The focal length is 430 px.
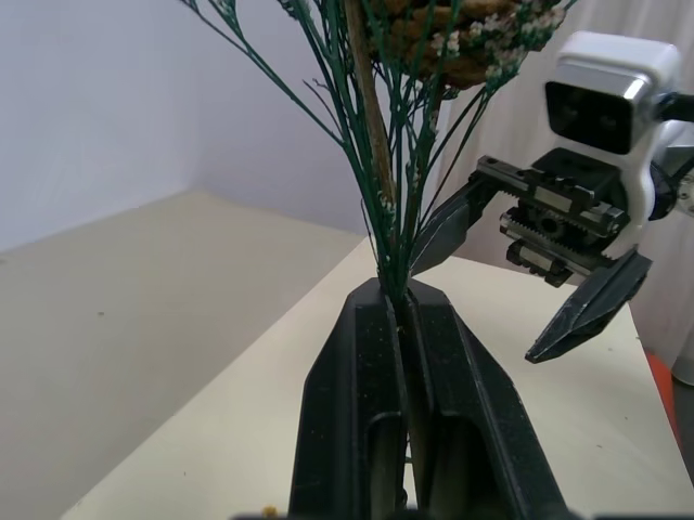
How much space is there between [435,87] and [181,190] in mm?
750

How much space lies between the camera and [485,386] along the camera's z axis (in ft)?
0.215

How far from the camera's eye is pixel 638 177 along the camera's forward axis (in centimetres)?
19.5

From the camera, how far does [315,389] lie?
6.6 centimetres

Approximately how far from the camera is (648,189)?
197mm

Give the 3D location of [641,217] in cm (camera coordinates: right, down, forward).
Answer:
(13.7, -2.1, 19.7)

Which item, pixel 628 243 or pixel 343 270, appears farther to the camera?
pixel 343 270

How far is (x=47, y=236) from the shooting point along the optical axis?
56.7 centimetres

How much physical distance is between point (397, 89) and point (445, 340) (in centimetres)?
5.2

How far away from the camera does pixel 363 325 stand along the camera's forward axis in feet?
0.249

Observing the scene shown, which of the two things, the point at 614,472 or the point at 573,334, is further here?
the point at 614,472

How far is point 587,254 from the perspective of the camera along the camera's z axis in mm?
203

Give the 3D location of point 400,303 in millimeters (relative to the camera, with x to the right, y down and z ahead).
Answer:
(11, 8, 85)

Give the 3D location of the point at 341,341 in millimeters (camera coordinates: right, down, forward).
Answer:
(-1, 14, 73)

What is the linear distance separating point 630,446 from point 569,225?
0.236 m

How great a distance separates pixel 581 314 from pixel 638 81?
0.094m

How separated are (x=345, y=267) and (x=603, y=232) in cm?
39.8

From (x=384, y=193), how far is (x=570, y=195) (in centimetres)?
14.5

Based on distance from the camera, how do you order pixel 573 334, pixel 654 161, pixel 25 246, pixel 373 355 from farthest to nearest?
1. pixel 25 246
2. pixel 654 161
3. pixel 573 334
4. pixel 373 355

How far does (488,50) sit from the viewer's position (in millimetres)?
91

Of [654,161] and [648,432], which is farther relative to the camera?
[648,432]

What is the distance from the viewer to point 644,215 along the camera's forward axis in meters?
0.197

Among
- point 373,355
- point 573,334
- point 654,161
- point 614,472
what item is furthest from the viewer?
point 614,472
